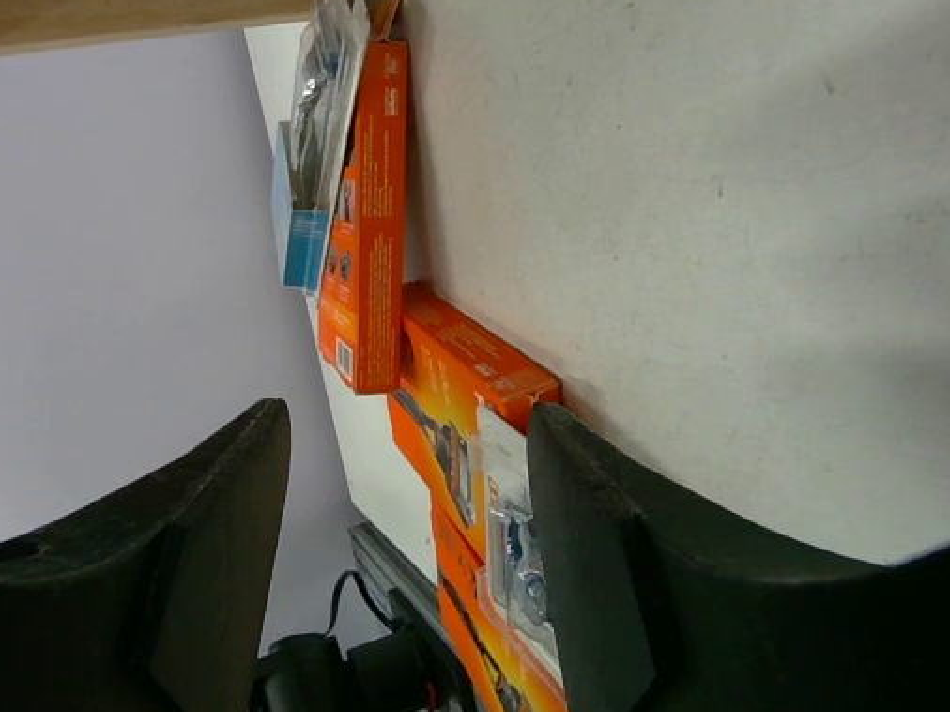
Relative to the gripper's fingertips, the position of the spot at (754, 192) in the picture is higher.
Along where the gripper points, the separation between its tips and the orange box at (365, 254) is 17.4 centimetres.
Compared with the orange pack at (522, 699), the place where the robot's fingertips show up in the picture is higher.
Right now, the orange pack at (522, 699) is 24.7 centimetres from the gripper tips.
